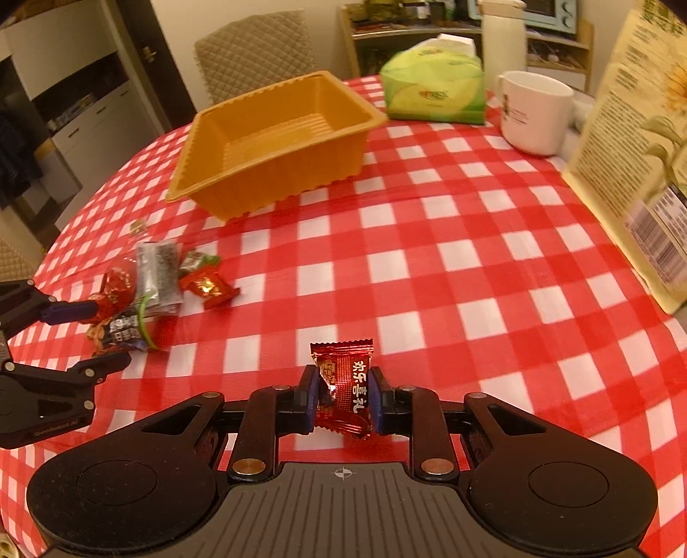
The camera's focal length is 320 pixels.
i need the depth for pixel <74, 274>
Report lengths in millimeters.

338

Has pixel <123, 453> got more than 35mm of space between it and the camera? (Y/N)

Y.

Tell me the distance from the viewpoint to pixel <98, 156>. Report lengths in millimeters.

1799

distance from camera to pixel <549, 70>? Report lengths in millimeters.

743

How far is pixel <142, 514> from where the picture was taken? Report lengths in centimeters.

3.7

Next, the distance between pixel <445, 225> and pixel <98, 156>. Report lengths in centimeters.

275.3

